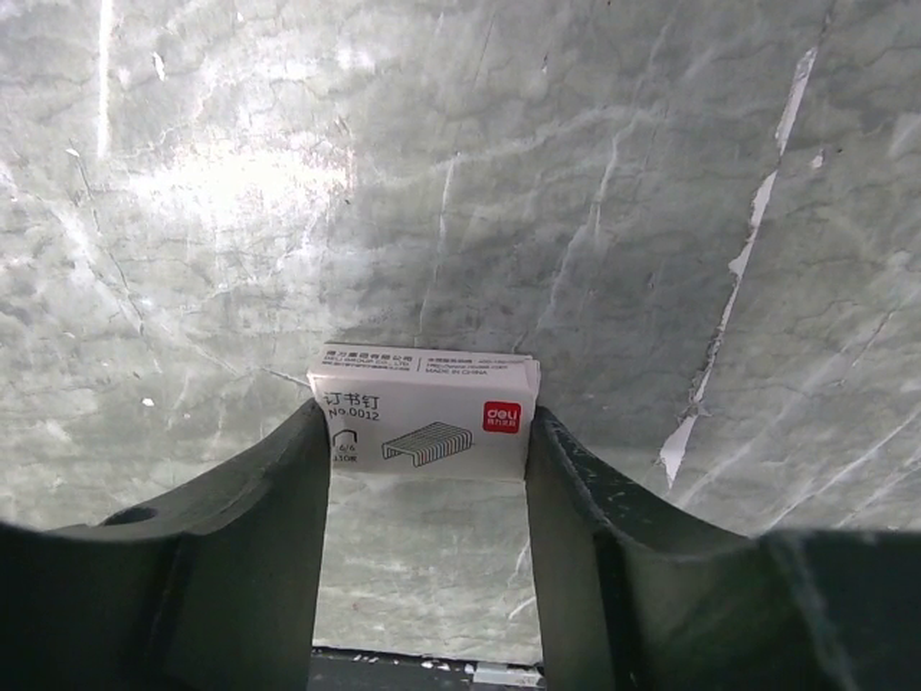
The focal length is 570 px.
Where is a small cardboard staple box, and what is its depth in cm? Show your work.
Pixel: (442, 413)
Opposite edges: (320, 406), (532, 419)
Size in pixels = sqrt((532 - 320)^2 + (419 - 406)^2) = 212 px
Actual size ≈ 5.1 cm
Depth = focal length * actual size / size in pixels = 570 * 5.1 / 212 = 13.7 cm
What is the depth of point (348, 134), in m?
0.116
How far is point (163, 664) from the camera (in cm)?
6.6
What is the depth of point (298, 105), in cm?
11.3
